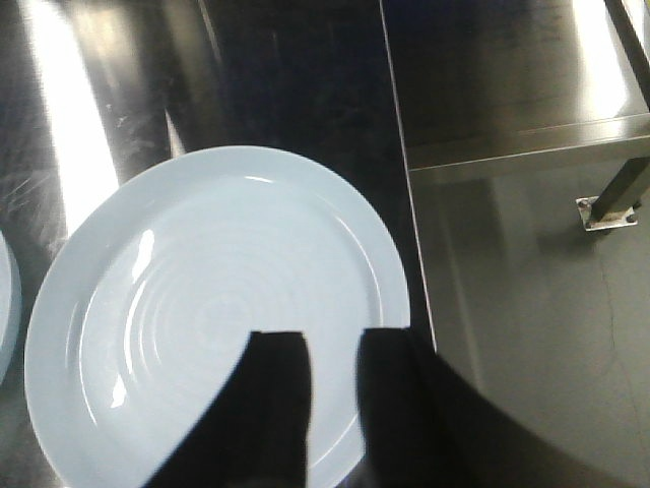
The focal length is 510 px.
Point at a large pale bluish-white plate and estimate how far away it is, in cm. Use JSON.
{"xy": [226, 243], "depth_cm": 27.5}
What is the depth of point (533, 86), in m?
0.78
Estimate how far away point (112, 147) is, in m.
0.32
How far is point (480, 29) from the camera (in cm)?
85.2
